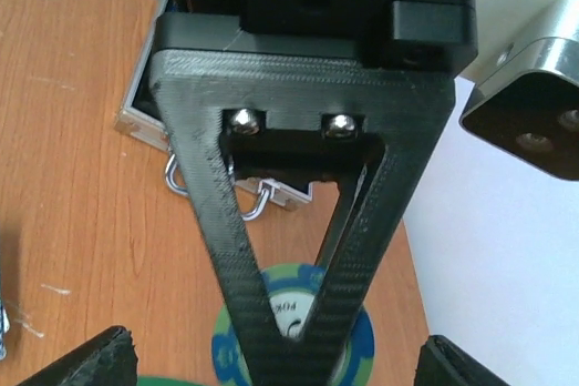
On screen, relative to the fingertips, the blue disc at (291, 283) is higher.
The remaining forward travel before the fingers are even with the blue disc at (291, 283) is 0.7 inches.
